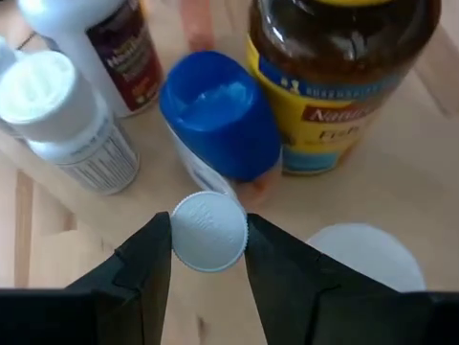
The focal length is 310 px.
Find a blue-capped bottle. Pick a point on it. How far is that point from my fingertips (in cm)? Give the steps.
Where the fingertips would meet: at (213, 229), depth ≈ 11.0 cm
Blue-capped bottle: at (218, 113), depth ≈ 13.4 cm
Ahead = object depth − fingertip depth = 13.4 − 11.0 = 2.4 cm
Right of the fingertips ≈ 0.4 cm
Down from the fingertips ≈ -4.5 cm
Straight-line distance = √(ahead² + right² + down²) = √(2.4² + 0.4² + (-4.5)²) = 5.1 cm
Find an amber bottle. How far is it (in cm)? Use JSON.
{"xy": [343, 81], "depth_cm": 12.5}
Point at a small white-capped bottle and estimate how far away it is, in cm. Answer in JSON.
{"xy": [207, 230], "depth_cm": 9.8}
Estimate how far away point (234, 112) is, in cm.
13.1
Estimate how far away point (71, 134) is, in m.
0.16
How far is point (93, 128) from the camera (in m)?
0.17
